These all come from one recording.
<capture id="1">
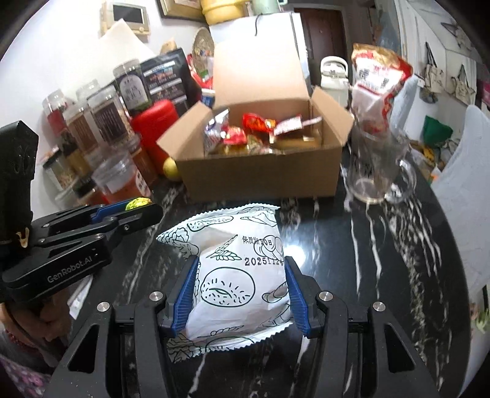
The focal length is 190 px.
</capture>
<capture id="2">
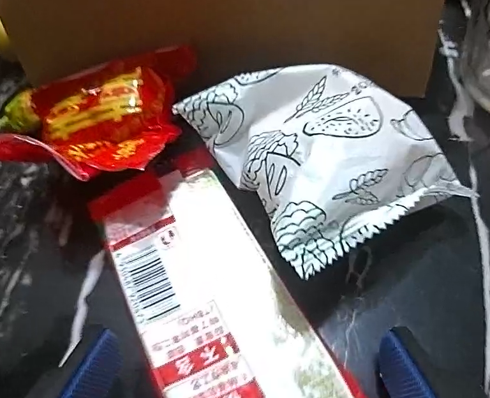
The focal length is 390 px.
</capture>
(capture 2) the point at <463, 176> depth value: 16.1 centimetres
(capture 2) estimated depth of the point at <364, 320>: 12.7 centimetres
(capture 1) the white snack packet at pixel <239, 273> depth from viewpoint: 9.6 centimetres
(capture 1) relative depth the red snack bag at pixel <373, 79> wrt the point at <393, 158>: 7.5 centimetres
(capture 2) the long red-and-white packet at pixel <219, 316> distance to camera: 12.4 centimetres
